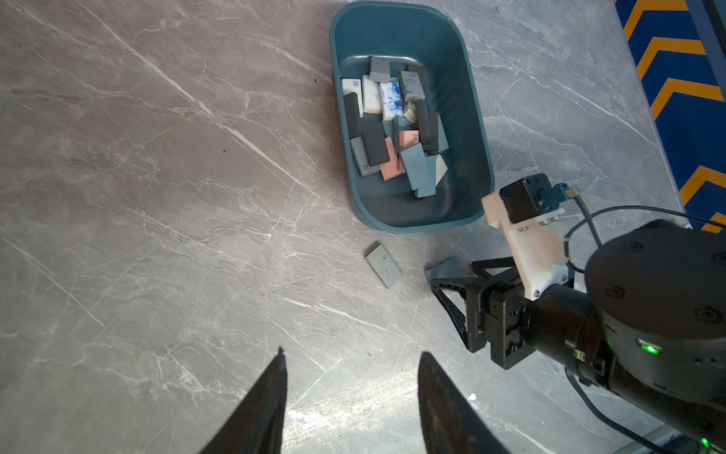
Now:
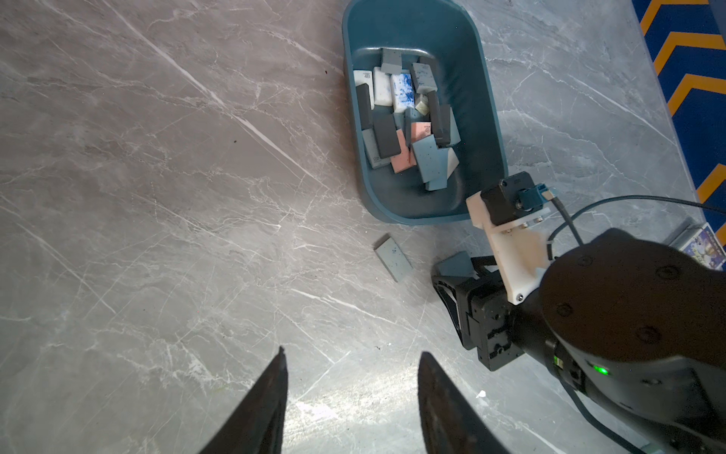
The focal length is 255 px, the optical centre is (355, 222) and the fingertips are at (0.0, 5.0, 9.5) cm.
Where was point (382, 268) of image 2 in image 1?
[372, 275]
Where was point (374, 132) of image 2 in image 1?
[363, 140]
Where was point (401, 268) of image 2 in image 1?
[391, 274]
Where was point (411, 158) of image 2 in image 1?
[400, 166]
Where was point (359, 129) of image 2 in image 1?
[347, 137]
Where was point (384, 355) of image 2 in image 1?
[375, 361]
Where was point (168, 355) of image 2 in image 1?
[158, 367]
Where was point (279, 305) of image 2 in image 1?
[270, 314]
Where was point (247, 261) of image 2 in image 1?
[238, 271]
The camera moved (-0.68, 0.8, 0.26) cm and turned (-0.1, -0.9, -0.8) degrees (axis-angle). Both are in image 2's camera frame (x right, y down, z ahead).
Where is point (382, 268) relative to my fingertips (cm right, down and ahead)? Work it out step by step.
Match in image 1: (372, 275)
Lens distortion: small
Without the rotation = (372, 275) rotated by (0.1, 0.9, 0.8) degrees = (375, 275)
Shift in x = 375 - 382 = -7 px, too small to triangulate
Depth by eye ~ 30.0 cm
Right of the camera ~ 3.2 cm
Down from the camera ~ 5.0 cm
Offset = (right, down, depth) - fingertips = (3.2, 5.0, 30.0) - (0.0, 5.0, 9.5) = (3.2, 0.0, 20.5) cm
Is that point where the fingertips would close? no
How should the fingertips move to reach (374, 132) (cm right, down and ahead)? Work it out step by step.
Match in image 1: (363, 140)
Lens distortion: small
Without the rotation = (363, 140) rotated by (0.1, 0.9, 0.8) degrees = (368, 140)
Shift in y = 140 - 132 = 8 px, too small to triangulate
Depth by eye ~ 30.3 cm
Right of the camera ~ 2.4 cm
Down from the camera ~ -10.1 cm
Offset = (right, down, depth) - fingertips = (2.4, -10.1, 30.3) - (0.0, 5.0, 9.5) = (2.4, -15.1, 20.8) cm
Is that point where the fingertips would close? no
